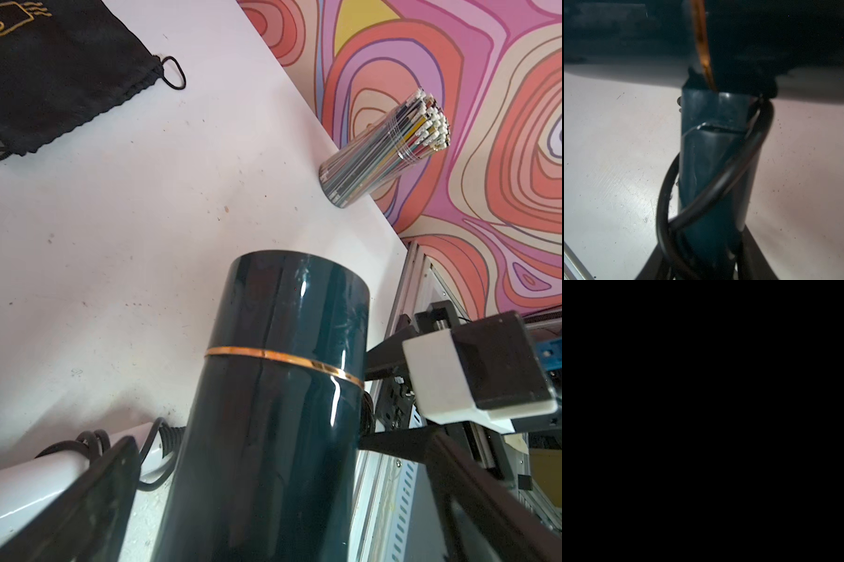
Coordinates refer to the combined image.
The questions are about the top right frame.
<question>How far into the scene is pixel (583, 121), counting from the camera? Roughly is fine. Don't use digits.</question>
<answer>Eleven inches</answer>
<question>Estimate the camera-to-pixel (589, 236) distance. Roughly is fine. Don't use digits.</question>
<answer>Nine inches</answer>
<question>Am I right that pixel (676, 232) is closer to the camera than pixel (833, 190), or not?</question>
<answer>Yep</answer>
